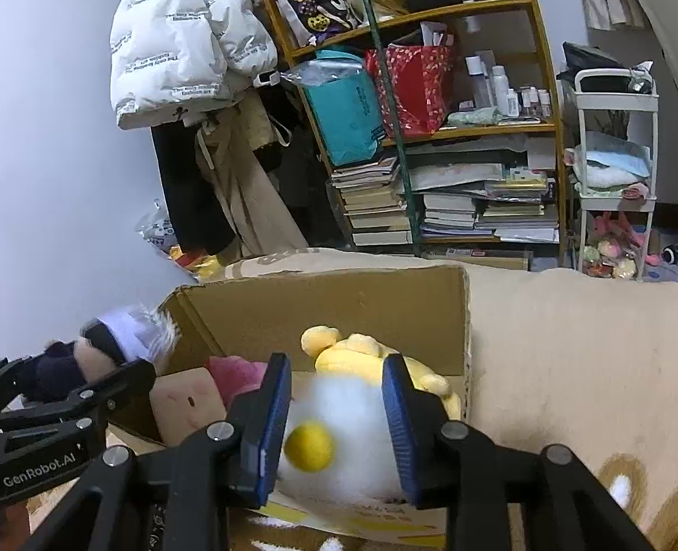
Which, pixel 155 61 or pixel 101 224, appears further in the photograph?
pixel 101 224

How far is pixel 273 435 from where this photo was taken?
0.274 ft

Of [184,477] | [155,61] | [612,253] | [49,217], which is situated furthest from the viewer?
[49,217]

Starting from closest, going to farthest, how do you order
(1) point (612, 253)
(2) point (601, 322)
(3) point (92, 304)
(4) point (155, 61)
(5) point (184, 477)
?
(5) point (184, 477) → (2) point (601, 322) → (4) point (155, 61) → (1) point (612, 253) → (3) point (92, 304)

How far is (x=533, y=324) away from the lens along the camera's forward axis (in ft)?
0.95

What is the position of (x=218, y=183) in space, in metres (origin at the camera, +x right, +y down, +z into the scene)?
(-0.377, -0.288, 1.034)

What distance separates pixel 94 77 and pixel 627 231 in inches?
71.84

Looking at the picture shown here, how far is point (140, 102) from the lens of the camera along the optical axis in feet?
2.07

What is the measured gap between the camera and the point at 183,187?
3.221 ft

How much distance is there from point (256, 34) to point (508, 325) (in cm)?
91.0

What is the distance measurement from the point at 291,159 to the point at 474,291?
2.996 ft

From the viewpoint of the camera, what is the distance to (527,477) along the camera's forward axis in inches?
2.52

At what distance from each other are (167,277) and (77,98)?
758mm

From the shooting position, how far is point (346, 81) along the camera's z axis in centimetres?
80.6

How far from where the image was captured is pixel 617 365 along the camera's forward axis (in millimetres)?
218

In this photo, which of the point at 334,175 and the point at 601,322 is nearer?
the point at 601,322

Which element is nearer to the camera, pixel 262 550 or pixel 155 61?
pixel 262 550

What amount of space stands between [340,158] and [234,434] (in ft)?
3.21

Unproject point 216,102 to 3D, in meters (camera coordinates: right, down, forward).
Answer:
(-0.347, -0.492, 0.881)

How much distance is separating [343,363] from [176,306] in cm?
17.1

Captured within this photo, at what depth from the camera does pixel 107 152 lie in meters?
0.97

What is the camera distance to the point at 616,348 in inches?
9.08

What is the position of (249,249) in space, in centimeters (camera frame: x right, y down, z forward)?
(-30.6, -8.8, 118.5)
